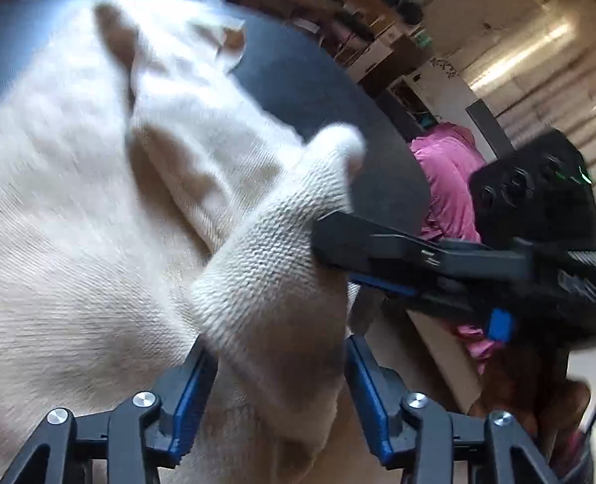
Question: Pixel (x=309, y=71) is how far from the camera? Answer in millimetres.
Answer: 527mm

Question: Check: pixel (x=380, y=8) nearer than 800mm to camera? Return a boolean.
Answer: false

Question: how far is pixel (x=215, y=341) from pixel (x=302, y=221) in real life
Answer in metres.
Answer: 0.052m

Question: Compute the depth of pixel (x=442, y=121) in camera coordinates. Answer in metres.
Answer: 2.374m

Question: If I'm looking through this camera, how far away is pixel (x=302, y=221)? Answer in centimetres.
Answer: 11.0cm

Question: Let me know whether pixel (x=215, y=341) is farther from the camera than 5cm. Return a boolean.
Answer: true

